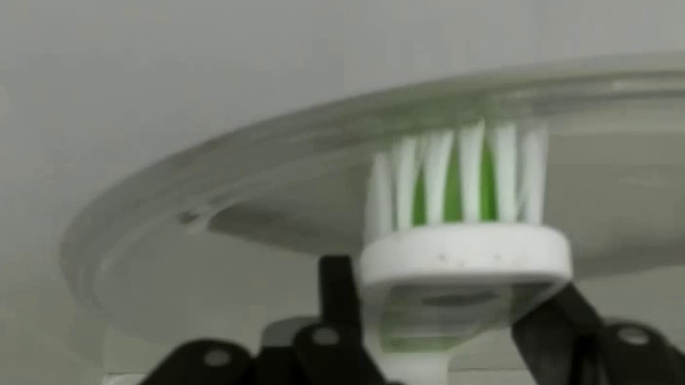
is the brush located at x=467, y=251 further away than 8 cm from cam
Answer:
yes
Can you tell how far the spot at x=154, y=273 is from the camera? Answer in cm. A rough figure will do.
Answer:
That's 21 cm.
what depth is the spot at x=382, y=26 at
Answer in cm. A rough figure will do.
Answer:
About 11 cm.
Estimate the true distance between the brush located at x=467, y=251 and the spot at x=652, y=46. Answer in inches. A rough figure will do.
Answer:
approx 2 in
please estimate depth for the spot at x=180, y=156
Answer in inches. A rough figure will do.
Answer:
I'd say 6 in.
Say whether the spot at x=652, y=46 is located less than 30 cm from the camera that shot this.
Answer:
yes
